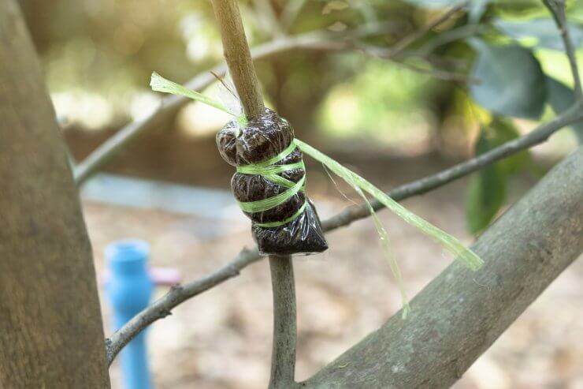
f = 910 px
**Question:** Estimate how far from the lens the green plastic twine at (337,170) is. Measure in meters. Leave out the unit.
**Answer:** 0.695

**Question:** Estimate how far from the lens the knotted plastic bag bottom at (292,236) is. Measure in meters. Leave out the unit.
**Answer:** 0.684

